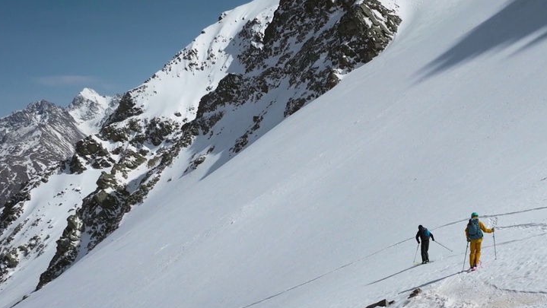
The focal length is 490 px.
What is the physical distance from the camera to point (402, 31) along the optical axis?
6240cm

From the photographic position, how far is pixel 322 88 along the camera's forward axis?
6479 cm

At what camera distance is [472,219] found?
11.2 metres

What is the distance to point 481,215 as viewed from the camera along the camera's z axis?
15661 mm

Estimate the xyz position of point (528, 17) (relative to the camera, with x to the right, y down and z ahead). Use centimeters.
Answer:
(2068, -1114, 3798)

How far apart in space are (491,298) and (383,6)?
63099 mm

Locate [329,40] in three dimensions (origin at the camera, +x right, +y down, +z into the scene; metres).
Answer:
(8.52, -16.63, 73.71)

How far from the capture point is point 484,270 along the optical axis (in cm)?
1093

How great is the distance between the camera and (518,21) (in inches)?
1515

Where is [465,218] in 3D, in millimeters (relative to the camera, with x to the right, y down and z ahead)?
(6660, 2222, 16053)

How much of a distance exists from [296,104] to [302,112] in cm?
1673

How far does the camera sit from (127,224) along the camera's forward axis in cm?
7487

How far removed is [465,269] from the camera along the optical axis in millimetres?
11642

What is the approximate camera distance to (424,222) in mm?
17905

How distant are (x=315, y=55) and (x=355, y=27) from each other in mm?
11833
